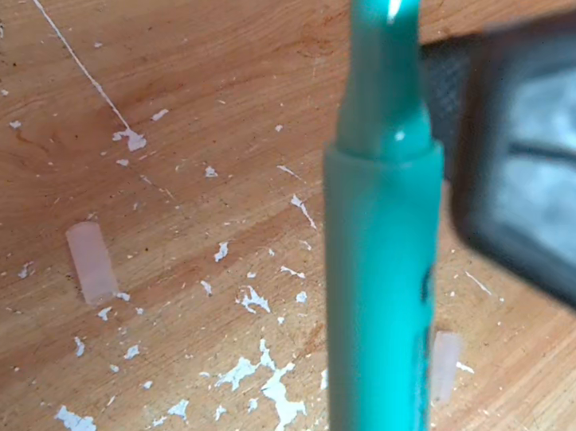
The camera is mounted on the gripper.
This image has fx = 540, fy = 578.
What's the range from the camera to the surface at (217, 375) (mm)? 283 mm
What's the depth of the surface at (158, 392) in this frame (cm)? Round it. 28 cm
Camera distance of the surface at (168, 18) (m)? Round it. 0.35 m
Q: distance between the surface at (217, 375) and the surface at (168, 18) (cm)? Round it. 21 cm
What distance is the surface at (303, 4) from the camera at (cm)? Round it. 37 cm
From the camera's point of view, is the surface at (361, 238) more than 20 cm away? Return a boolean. False
